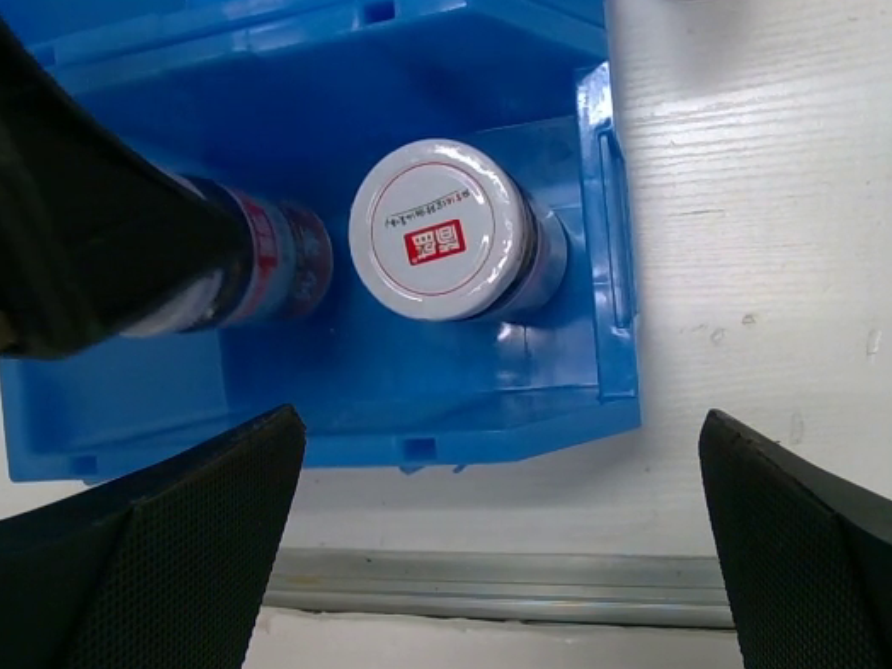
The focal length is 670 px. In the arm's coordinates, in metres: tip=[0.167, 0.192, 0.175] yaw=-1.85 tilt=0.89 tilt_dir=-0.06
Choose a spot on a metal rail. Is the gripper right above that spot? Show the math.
Metal rail: at (494, 589)
Going straight down, the gripper lands at: (588, 387)
Gap right in the picture: about -0.056 m
Gap up in the picture: about -0.108 m
Picture right, in the arm's axes = (cos(yaw), sin(yaw)) = (cos(-1.85), sin(-1.85)) = (-0.276, -0.961)
Picture up, in the arm's axes = (-sin(yaw), cos(yaw)) = (0.961, -0.276)
Move = gap right * picture right + gap up * picture up = -0.056 * (-0.276, -0.961) + (-0.108) * (0.961, -0.276) = (-0.088, 0.084) m
Target = tip + move = (0.167, 0.192) + (-0.088, 0.084) = (0.079, 0.276) m
Length of the move = sqrt((-0.088)^2 + 0.084^2) = 0.122 m
Lined up (within 0.02 m)? 0.122 >= 0.02, so no
